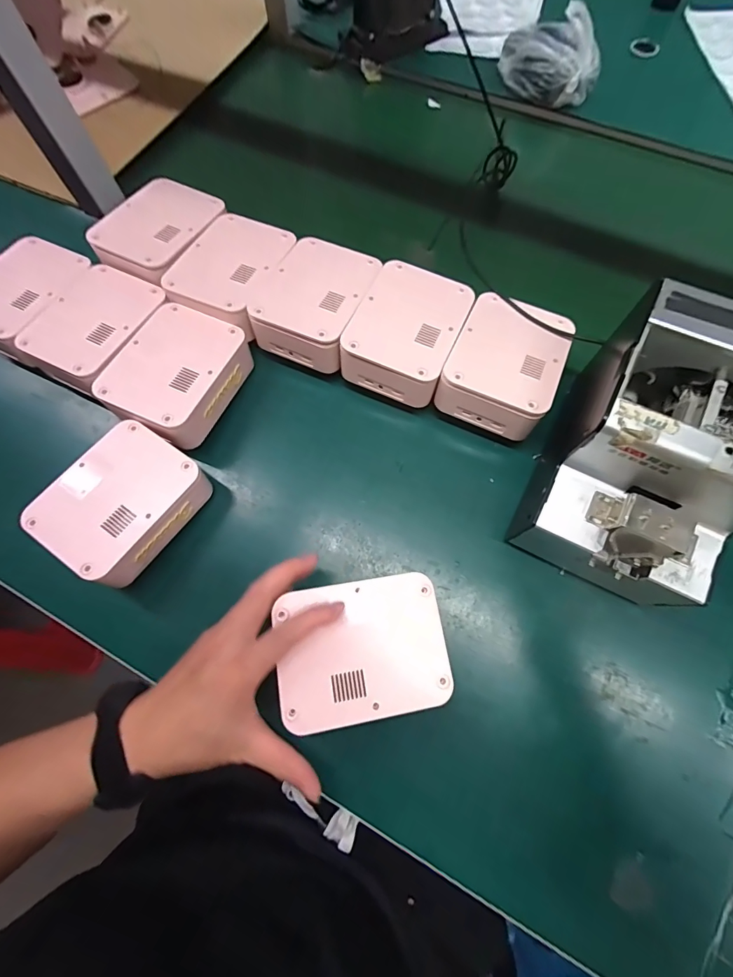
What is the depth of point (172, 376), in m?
0.380
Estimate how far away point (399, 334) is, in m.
0.381
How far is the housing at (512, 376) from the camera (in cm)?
39.8
